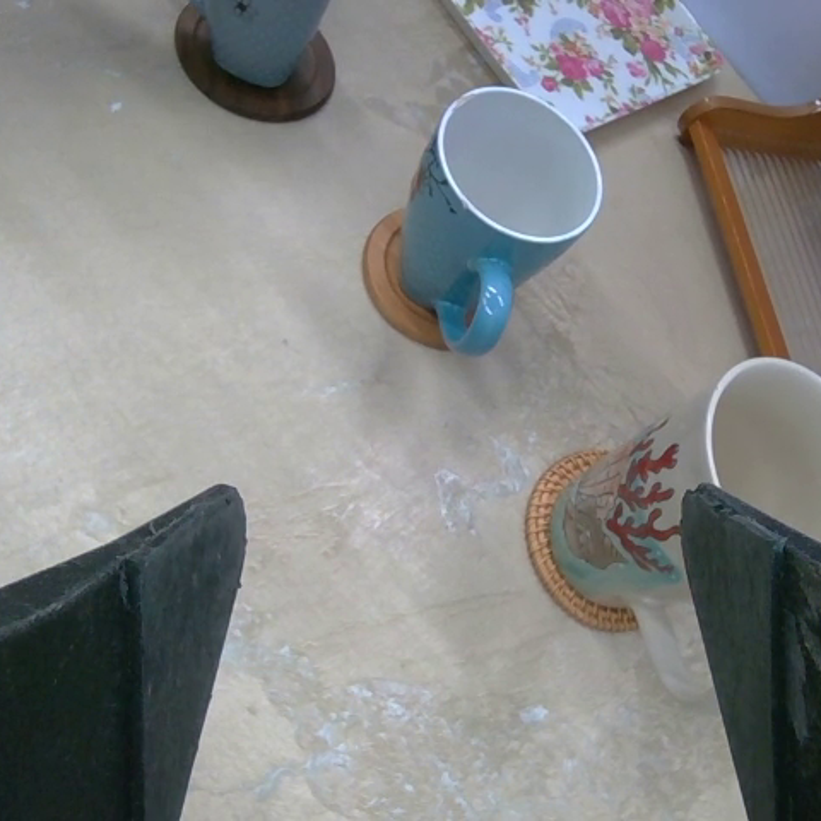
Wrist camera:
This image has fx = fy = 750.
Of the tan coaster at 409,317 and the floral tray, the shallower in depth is the tan coaster.
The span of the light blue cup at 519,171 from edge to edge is 0.070 meters.
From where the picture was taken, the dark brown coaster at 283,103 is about 0.419 meters away.
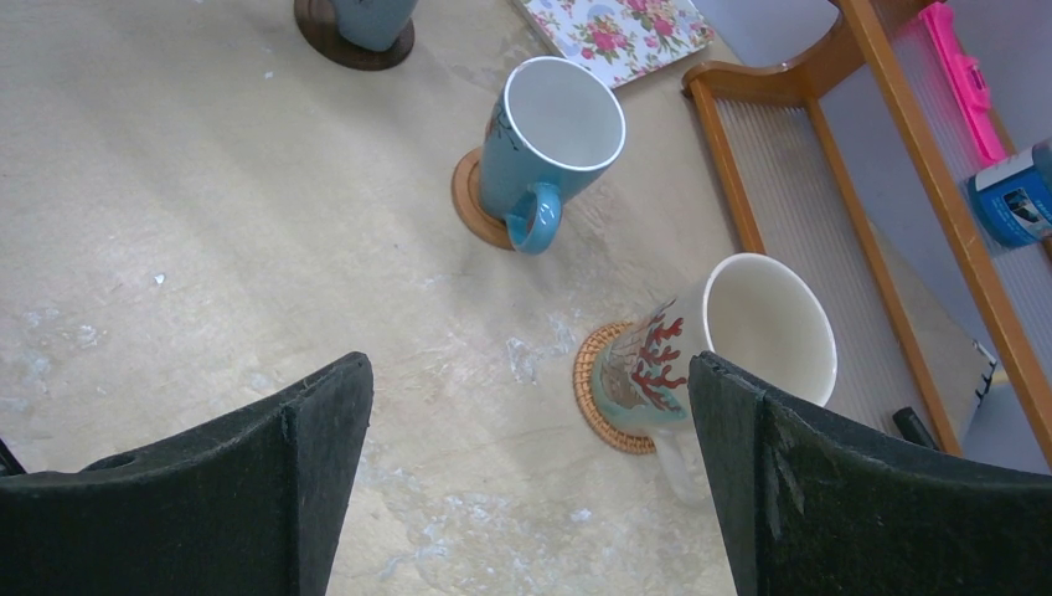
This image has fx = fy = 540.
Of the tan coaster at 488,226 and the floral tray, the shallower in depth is the tan coaster.
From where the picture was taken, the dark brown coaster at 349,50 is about 0.402 meters away.
